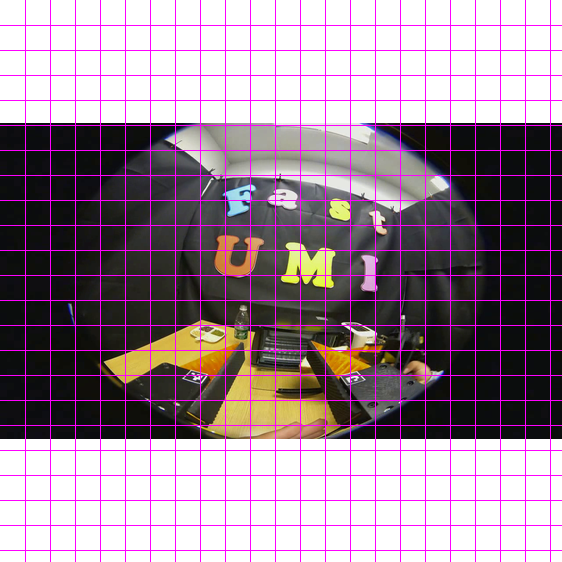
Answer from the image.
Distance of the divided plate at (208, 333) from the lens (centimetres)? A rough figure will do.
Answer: Estimated at 54 centimeters.
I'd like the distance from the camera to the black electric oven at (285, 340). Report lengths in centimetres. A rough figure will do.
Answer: I'd say 57 centimeters.
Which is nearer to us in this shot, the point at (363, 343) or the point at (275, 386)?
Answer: Should be the point at (275, 386).
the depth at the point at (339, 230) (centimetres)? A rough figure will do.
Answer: Looks like 86 centimeters.
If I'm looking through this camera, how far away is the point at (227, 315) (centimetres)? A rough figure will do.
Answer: About 77 centimeters.
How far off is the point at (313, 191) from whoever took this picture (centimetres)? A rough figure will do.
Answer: Maybe 85 centimeters.
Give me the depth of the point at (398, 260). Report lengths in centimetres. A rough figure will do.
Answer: 77 centimeters from the camera.
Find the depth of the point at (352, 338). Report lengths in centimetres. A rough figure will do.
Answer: Approximately 38 centimeters.
